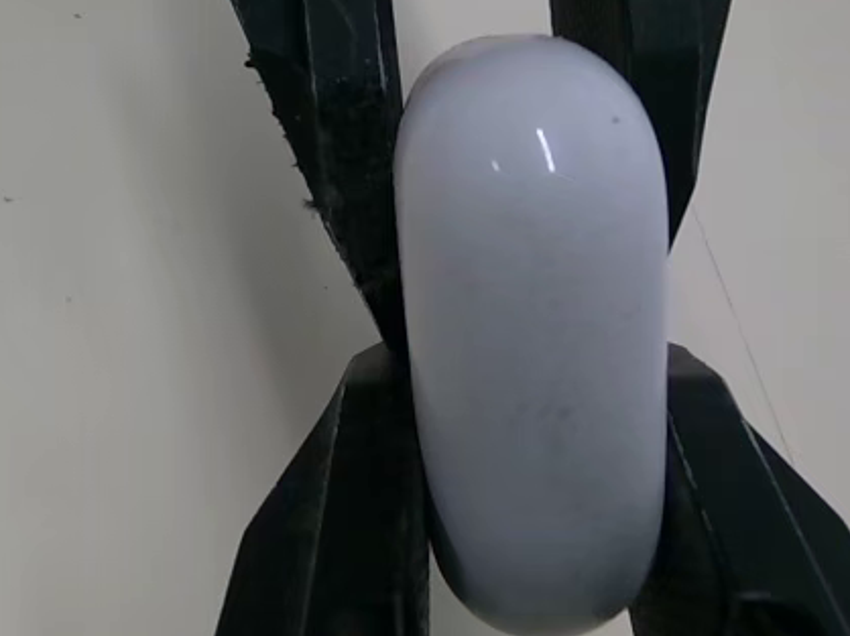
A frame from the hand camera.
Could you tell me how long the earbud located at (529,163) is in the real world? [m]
0.049m
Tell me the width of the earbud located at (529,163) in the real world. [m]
0.020m
